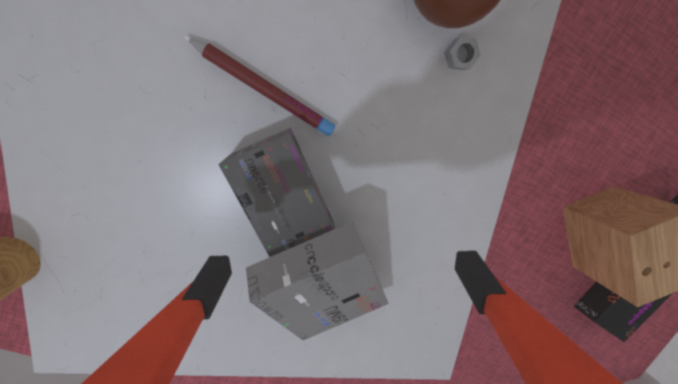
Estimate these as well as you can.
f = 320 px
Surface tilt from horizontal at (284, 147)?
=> around 0 degrees
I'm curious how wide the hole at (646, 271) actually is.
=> around 0.008 meters
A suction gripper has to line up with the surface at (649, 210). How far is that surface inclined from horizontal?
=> around 90 degrees
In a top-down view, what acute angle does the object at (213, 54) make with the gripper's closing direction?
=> around 34 degrees
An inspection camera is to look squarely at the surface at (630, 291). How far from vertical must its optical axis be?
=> around 90 degrees
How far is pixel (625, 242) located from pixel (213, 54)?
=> around 0.305 meters
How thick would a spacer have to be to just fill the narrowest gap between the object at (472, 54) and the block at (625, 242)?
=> around 0.149 meters
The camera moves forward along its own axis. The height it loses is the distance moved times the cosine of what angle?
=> around 18 degrees
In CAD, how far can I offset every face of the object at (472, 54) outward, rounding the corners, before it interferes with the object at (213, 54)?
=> around 0.091 meters
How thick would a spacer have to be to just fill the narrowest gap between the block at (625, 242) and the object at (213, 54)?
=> around 0.208 meters
